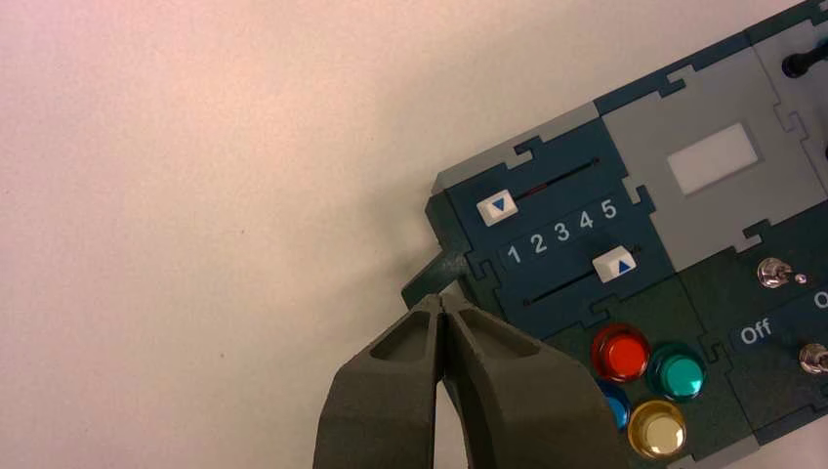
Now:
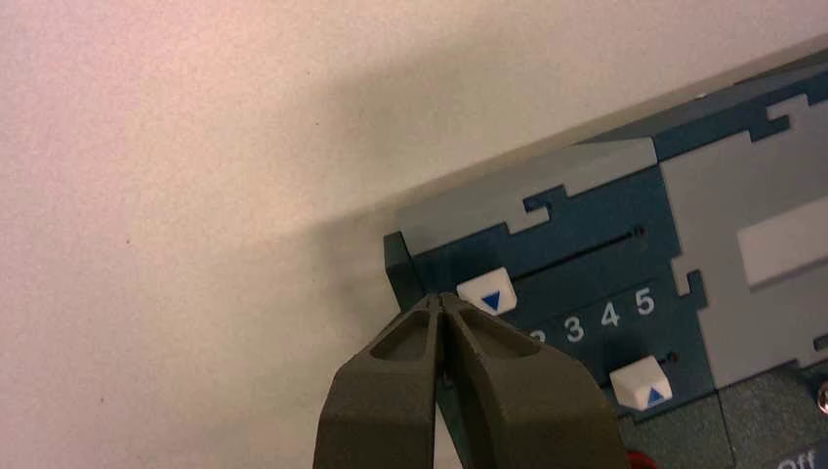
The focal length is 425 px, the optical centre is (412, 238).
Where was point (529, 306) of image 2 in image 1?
[527, 217]
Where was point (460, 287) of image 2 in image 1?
[479, 204]
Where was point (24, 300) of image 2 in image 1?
[174, 279]
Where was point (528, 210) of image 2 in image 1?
[518, 153]
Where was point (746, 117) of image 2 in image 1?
[655, 82]
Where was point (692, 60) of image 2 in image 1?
[637, 68]
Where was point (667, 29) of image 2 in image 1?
[614, 50]
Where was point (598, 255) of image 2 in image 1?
[569, 179]
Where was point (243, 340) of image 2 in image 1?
[326, 300]
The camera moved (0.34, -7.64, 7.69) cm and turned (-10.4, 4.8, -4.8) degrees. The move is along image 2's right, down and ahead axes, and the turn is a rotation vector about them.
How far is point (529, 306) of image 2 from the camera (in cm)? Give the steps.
Same point in image 1: (527, 217)
Lens distortion: small
Corrected for the turn = (527, 217) rotated by (10.4, -4.8, 4.8) degrees = (496, 148)
Shift in y = 148 − 306 = -158 px
Pixels from centre = 148 − 238 = -90 px
Depth = (focal length × move down − pixels from centre × move ahead) ÷ shift = (425 × (-7.64) − (-90) × 7.69) ÷ (-158) = (-3247 − (-692.1)) ÷ (-158) = -2554.9 ÷ (-158) = 16.2 cm
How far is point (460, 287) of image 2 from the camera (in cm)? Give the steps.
Same point in image 1: (479, 204)
Lens distortion: small
Corrected for the turn = (479, 204) rotated by (10.4, -4.8, 4.8) degrees = (450, 130)
Shift in y = 130 − 287 = -157 px
Pixels from centre = 130 − 238 = -108 px
Depth = (focal length × move down − pixels from centre × move ahead) ÷ shift = (425 × (-7.64) − (-108) × 7.69) ÷ (-157) = (-3247 − (-830.52)) ÷ (-157) = -2416.48 ÷ (-157) = 15.4 cm
